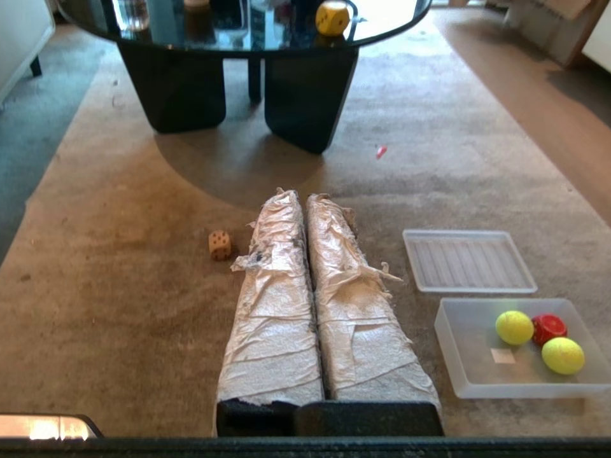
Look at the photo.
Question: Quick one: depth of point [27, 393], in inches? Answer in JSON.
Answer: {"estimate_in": 28.2}

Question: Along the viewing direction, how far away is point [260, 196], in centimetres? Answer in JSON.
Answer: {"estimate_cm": 112.5}

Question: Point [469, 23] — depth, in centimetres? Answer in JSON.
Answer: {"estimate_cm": 215.4}

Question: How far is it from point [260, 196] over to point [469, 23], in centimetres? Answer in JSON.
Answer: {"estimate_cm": 169.0}

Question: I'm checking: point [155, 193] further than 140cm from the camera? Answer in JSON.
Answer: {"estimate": false}

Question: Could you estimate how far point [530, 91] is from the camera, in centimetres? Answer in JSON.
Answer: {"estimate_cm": 169.0}

